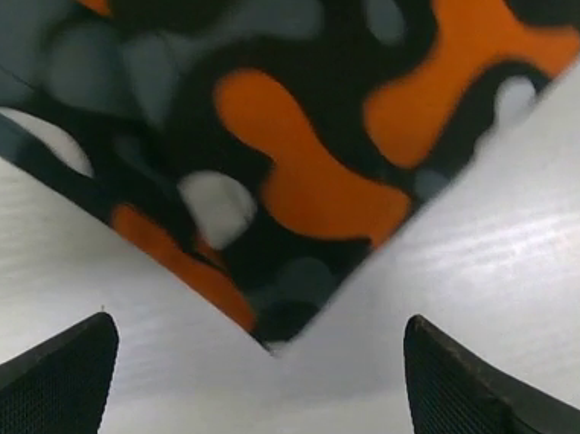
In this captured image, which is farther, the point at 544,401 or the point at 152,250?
the point at 152,250

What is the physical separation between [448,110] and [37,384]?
10.0 centimetres

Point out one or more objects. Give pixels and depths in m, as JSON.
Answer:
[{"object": "shorts", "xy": [296, 87], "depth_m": 0.127}]

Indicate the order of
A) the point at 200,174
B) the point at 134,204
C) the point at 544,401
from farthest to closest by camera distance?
the point at 134,204
the point at 200,174
the point at 544,401

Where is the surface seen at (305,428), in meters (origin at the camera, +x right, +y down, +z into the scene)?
(0.006, 0.073, 0.200)

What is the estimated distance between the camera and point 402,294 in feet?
0.633

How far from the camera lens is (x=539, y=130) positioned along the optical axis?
187mm

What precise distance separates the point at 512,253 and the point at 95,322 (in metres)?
0.135

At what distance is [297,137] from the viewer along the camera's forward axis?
0.131 m

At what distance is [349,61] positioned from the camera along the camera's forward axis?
0.125 m

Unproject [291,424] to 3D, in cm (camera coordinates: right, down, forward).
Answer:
(0.1, 7.1, 19.8)

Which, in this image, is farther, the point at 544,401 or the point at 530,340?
the point at 530,340

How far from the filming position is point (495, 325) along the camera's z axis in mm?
203

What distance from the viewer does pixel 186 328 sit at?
0.182 metres

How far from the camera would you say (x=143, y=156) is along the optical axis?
0.165 m

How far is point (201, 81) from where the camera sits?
4.93 inches

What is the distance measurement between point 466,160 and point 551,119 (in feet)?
0.209

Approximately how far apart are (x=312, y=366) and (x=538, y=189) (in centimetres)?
9.3
